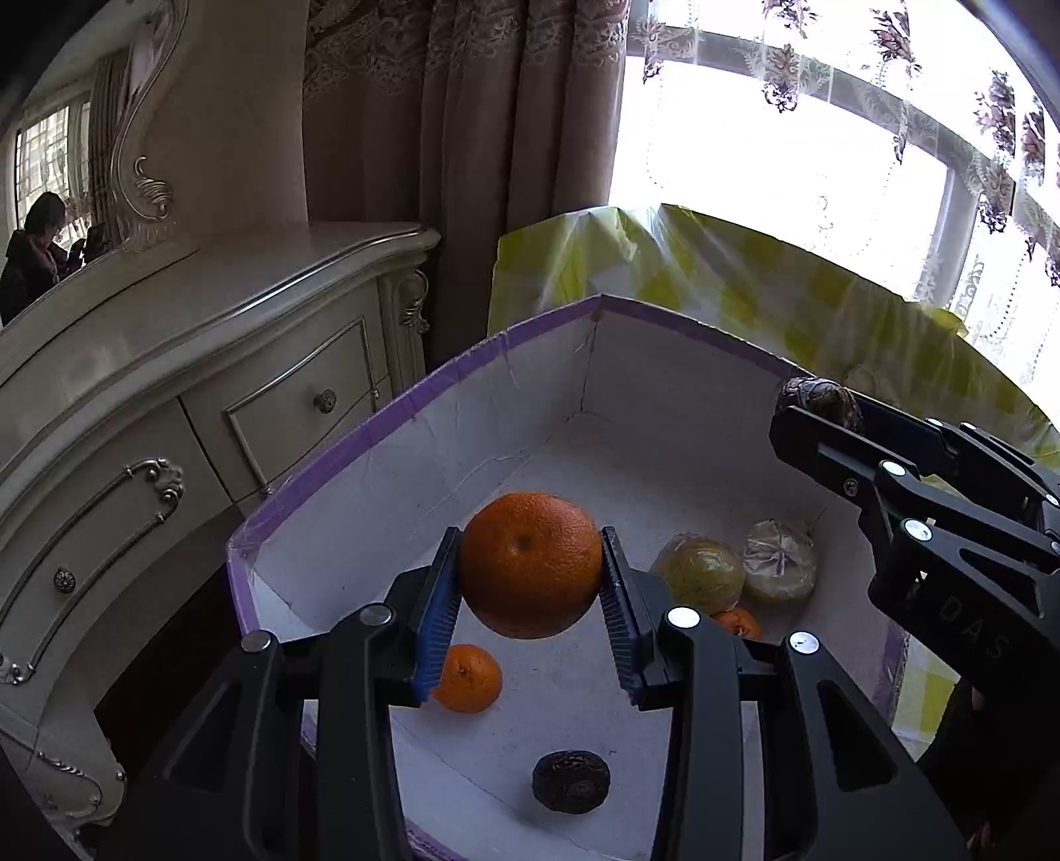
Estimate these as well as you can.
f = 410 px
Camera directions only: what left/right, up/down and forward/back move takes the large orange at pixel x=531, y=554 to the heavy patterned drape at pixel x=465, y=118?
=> 7.9 cm to the left, 40.8 cm up, 27.1 cm forward.
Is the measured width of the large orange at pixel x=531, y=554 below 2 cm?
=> No.
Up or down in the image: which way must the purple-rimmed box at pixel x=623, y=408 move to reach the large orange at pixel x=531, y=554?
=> Down.
